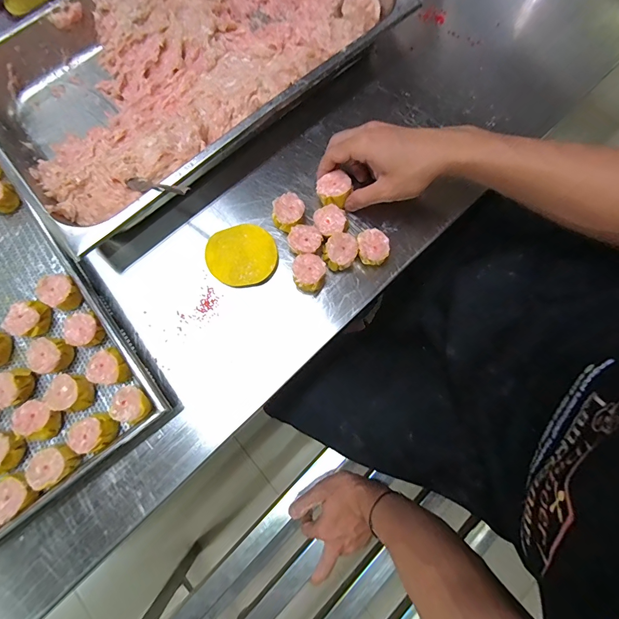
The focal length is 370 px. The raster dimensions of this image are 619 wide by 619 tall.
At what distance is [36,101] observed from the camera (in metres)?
0.465

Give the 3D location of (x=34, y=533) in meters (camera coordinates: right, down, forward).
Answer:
(-0.281, 0.224, 0.389)

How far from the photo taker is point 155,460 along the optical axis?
0.398 meters

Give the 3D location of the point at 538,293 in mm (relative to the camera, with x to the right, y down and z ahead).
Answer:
(255, -21, 427)

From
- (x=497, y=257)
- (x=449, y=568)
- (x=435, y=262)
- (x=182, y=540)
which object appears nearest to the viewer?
(x=449, y=568)

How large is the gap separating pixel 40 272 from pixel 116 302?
3.76 inches

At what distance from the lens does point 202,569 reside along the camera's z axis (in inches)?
45.66

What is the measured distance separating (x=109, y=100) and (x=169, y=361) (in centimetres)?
36.9

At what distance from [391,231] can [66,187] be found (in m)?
0.384

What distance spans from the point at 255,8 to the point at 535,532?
2.216ft

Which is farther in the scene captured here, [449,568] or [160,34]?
[160,34]

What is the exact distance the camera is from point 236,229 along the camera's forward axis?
0.425 m

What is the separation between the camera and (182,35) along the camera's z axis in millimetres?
439

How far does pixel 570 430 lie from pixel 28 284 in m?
0.548

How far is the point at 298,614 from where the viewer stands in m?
1.068

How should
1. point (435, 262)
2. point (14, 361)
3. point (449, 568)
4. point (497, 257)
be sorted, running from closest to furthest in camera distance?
point (449, 568)
point (14, 361)
point (497, 257)
point (435, 262)

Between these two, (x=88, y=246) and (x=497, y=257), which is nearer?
(x=88, y=246)

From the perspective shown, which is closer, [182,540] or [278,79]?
[278,79]

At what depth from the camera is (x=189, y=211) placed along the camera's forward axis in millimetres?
529

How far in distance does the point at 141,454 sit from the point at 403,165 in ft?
1.325

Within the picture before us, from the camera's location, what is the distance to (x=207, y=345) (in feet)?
1.379

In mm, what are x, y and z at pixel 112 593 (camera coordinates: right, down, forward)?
(-613, 867, 1219)

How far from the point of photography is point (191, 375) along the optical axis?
16.38 inches
